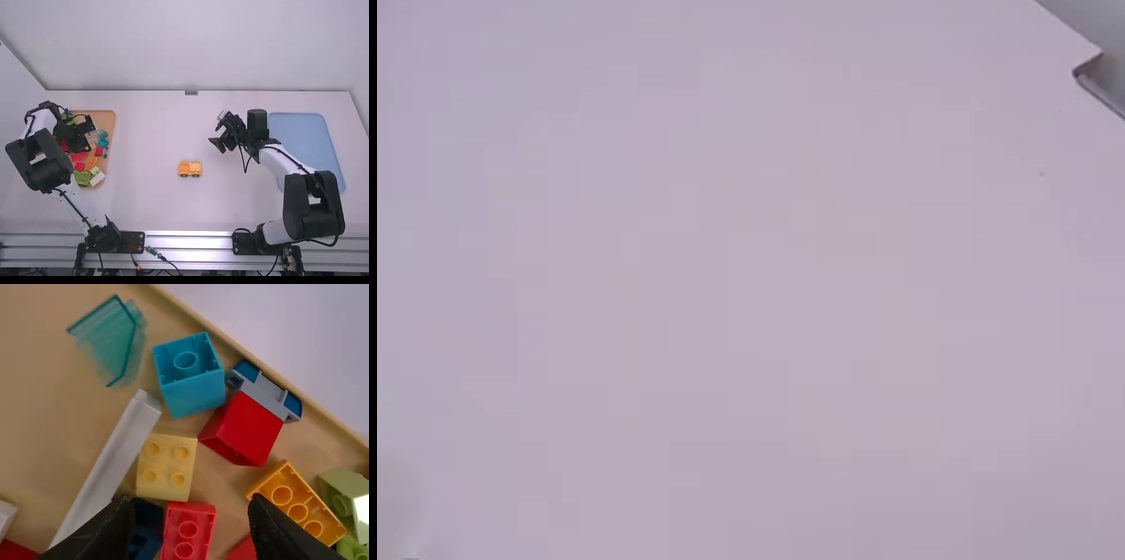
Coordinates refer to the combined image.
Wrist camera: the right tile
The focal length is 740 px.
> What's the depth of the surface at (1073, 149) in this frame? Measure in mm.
335mm
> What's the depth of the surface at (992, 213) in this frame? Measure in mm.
313mm
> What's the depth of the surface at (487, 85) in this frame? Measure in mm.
350mm
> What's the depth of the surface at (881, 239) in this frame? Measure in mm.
304mm
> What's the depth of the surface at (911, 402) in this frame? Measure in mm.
263mm
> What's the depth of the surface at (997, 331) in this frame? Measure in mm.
280mm
